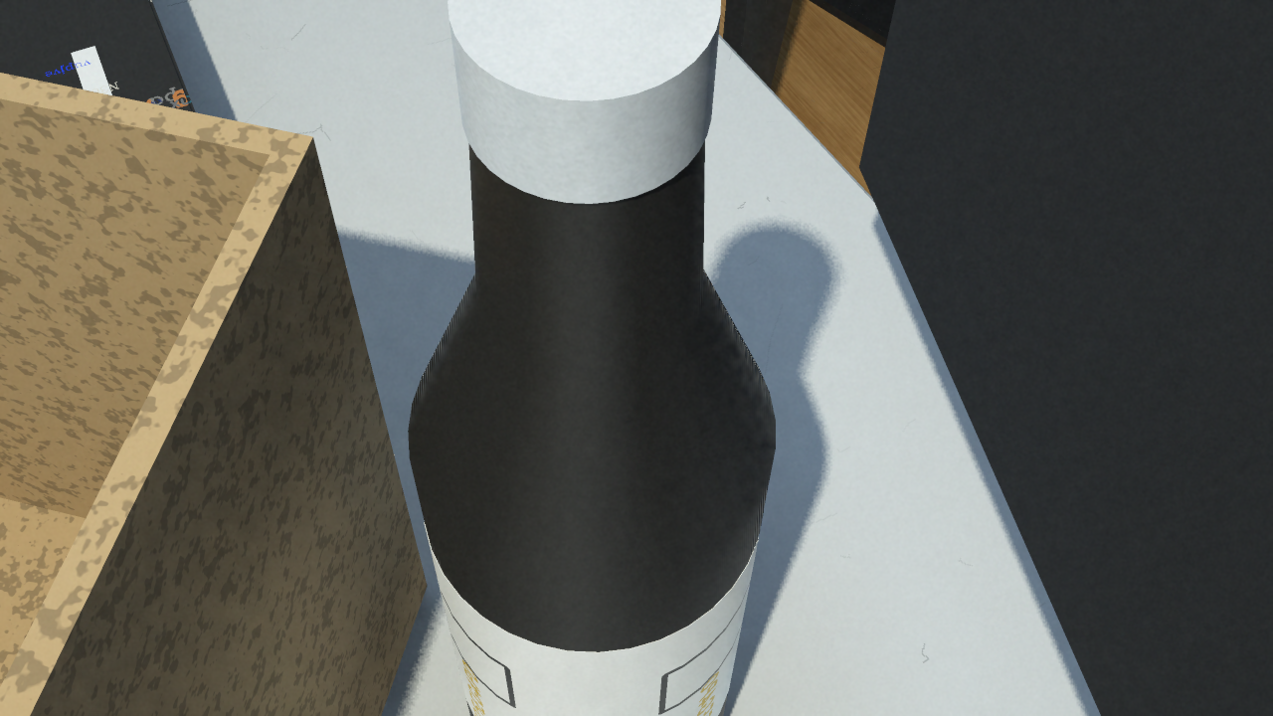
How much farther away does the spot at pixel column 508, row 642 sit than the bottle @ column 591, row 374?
0.051m.
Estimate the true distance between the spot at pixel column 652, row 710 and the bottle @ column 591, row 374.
0.099m.
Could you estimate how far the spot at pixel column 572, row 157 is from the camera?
0.160m.
